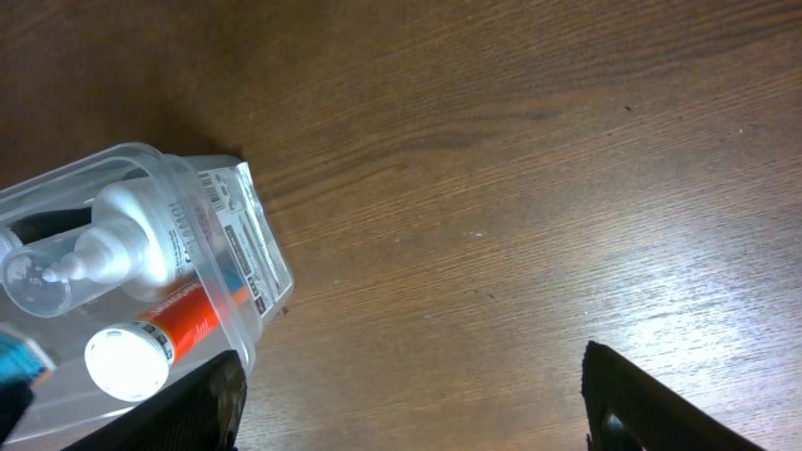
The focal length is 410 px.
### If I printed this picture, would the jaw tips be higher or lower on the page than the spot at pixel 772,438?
Higher.

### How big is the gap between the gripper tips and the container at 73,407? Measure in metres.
0.418 metres.

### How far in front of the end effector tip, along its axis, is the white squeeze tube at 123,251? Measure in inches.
3.5 inches.

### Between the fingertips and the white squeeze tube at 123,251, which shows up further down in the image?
The fingertips.

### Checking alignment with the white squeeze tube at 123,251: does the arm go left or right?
Left.

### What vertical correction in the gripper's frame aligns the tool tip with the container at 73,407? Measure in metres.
Down: 0.230 metres.

